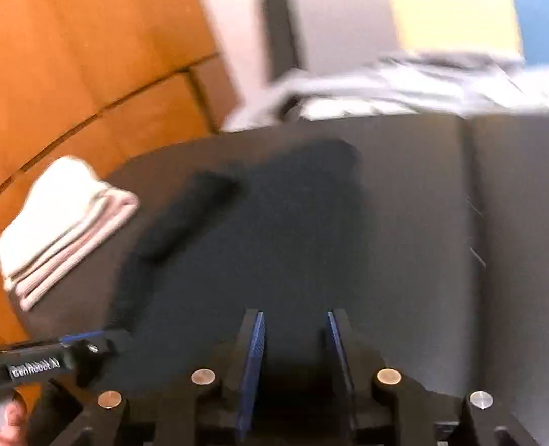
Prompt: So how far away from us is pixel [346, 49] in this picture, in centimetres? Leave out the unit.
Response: 93.5

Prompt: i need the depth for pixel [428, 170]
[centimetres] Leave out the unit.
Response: 31.2

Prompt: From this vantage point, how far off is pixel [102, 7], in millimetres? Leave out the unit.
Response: 831

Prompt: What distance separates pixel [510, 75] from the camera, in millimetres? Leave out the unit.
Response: 622

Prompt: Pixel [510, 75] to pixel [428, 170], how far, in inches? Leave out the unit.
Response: 26.9

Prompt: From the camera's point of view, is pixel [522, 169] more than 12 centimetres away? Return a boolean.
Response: true

